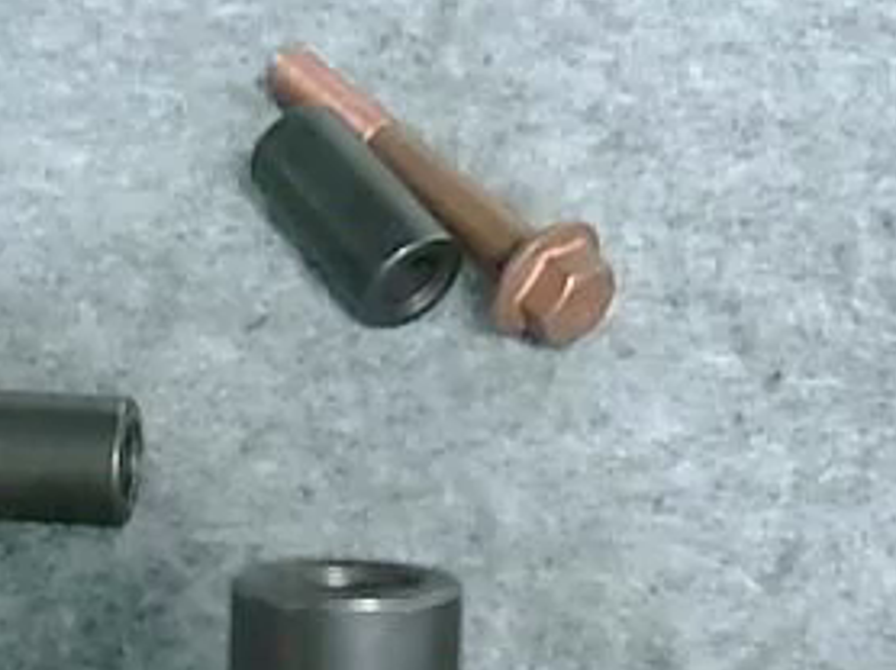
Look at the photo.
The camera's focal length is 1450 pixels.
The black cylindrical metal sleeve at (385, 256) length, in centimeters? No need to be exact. 4
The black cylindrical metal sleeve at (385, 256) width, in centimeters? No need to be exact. 2
